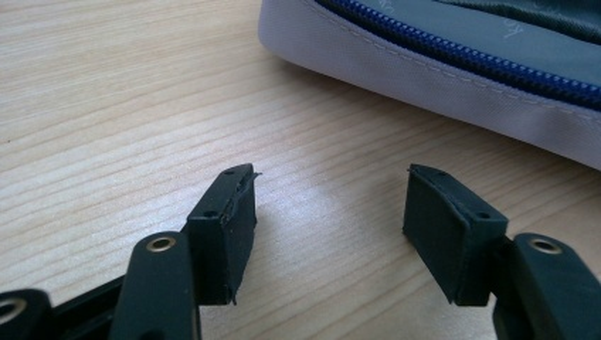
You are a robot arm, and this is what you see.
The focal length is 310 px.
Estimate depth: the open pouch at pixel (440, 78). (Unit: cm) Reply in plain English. In camera coordinates, the open pouch at pixel (440, 78) has a depth of 8.9cm.
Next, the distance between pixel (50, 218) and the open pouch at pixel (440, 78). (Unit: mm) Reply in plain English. Going straight from pixel (50, 218) to the open pouch at pixel (440, 78) covers 142mm.
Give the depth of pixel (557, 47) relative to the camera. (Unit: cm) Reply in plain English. In camera coordinates, pixel (557, 47) has a depth of 14.6cm.
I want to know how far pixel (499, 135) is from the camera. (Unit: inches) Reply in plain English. In this image, the depth of pixel (499, 135) is roughly 5.1in.
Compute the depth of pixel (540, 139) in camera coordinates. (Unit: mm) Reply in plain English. Relative to the camera, pixel (540, 139) sits at a depth of 94mm.
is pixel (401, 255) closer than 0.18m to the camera yep
